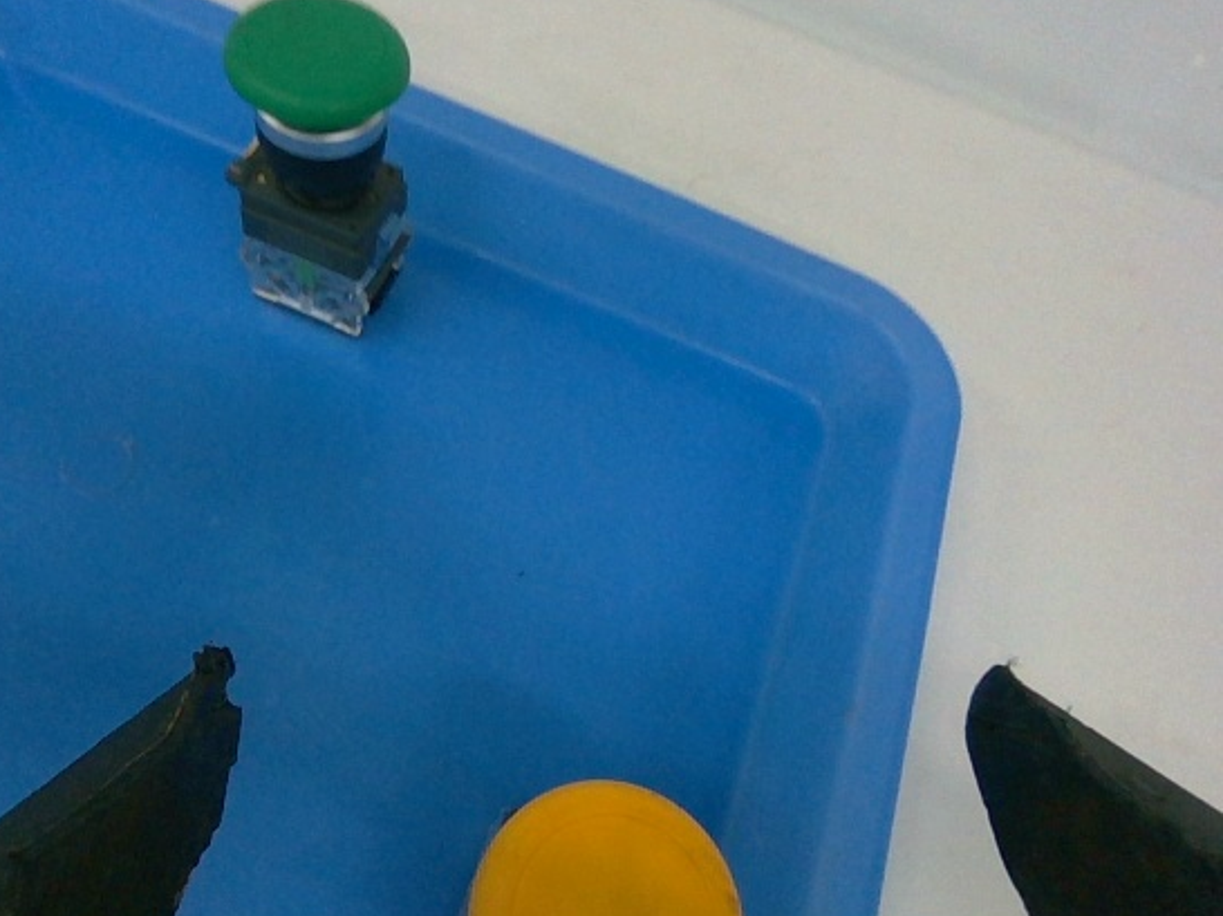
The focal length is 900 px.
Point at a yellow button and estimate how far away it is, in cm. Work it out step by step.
Position in the image: (605, 896)
Opposite edges: (469, 896), (740, 896)
Size in the image = 740 − 469 = 271 px
True size ≈ 3.7 cm
Distance from the camera = focal length × true size ÷ size in the image = 900 × 3.7 ÷ 271 = 12.3 cm
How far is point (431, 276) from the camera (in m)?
0.255
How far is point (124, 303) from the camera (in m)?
0.236
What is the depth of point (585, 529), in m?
0.230
